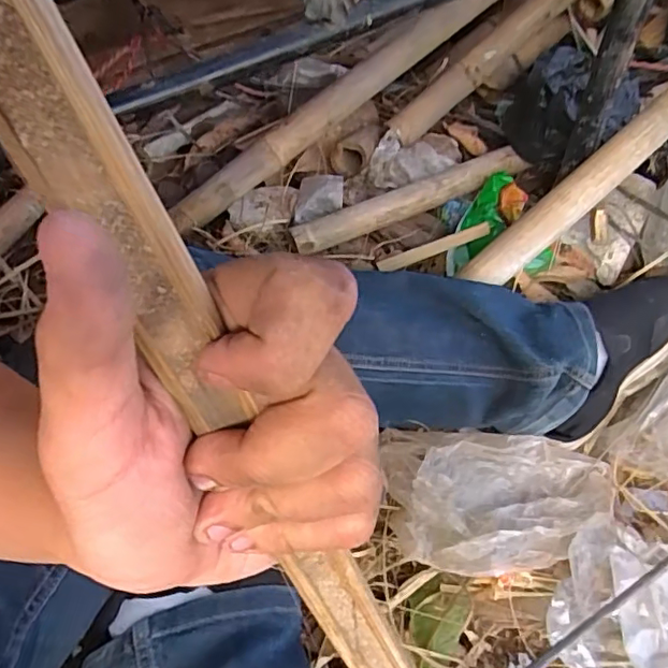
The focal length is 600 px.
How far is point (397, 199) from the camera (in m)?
0.728
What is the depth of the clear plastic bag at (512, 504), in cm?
53.3
